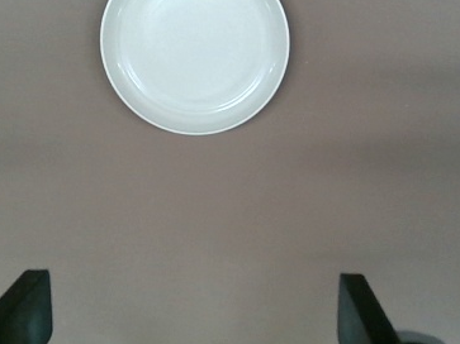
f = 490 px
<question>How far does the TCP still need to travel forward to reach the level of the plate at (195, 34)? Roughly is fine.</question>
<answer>around 15 inches</answer>
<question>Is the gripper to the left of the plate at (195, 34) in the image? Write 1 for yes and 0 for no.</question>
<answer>0</answer>
